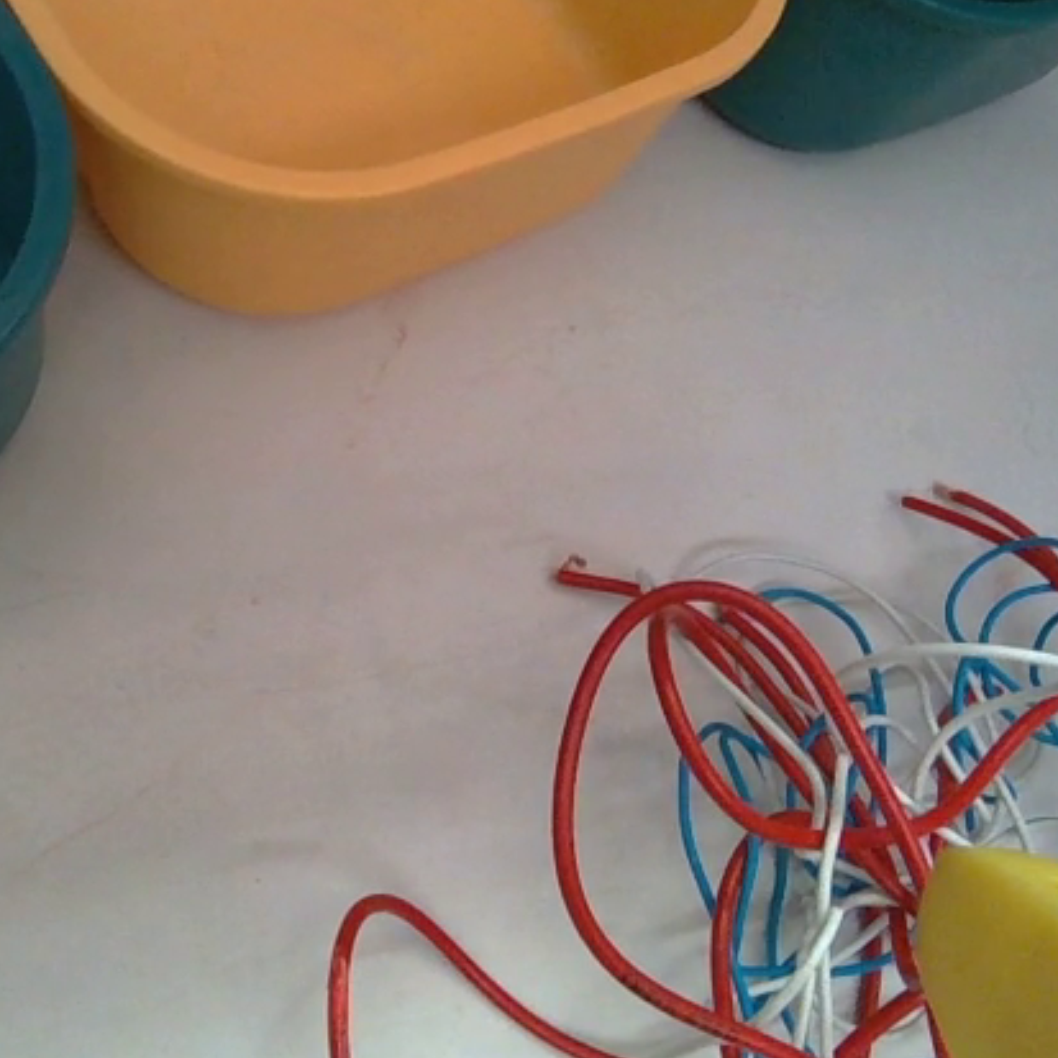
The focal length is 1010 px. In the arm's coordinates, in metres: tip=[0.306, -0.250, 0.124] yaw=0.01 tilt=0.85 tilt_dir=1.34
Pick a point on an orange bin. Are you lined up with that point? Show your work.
Orange bin: pixel (329, 106)
Going straight down, the gripper lands at: (271, 910)
Offset right in the image: about 0.007 m
Offset up in the image: about 0.186 m
Image right, in the arm's axes = (cos(yaw), sin(yaw)) = (cos(0.01), sin(0.01)) = (1.000, 0.010)
Image up, in the arm's axes = (-sin(yaw), cos(yaw)) = (-0.010, 1.000)
Move = offset right * image right + offset up * image up = 0.007 * (1.000, 0.010) + 0.186 * (-0.010, 1.000) = (0.005, 0.186) m
Target = tip + move = (0.306, -0.250) + (0.005, 0.186) = (0.311, -0.064) m
Distance to move = sqrt(0.005^2 + 0.186^2) = 0.186 m
Lined up (within 0.02 m)? 0.186 >= 0.02, so no
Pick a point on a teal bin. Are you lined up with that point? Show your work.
Teal bin: pixel (882, 49)
Going straight down, the gripper lands at: (271, 910)
Offset right in the image: about 0.130 m
Offset up in the image: about 0.186 m
Image right, in the arm's axes = (cos(yaw), sin(yaw)) = (cos(0.01), sin(0.01)) = (1.000, 0.010)
Image up, in the arm's axes = (-sin(yaw), cos(yaw)) = (-0.010, 1.000)
Move = offset right * image right + offset up * image up = 0.130 * (1.000, 0.010) + 0.186 * (-0.010, 1.000) = (0.128, 0.187) m
Target = tip + move = (0.306, -0.250) + (0.128, 0.187) = (0.434, -0.063) m
Distance to move = sqrt(0.128^2 + 0.187^2) = 0.227 m
Lined up (within 0.02 m)? 0.227 >= 0.02, so no
